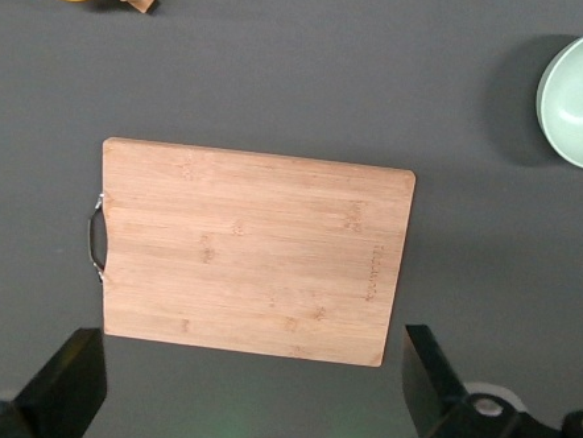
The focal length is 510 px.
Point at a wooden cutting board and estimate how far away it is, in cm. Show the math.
Location: (256, 251)
Edge pixels: (106, 236), (398, 269)
Size in the image = sqrt((398 - 106)^2 + (269 - 236)^2) = 294 px
Real size: about 32.4 cm
Depth = focal length * real size / size in the image = 510 * 32.4 / 294 = 56.2 cm
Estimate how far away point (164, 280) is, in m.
0.577
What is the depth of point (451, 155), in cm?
53.5
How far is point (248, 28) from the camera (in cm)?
50.9
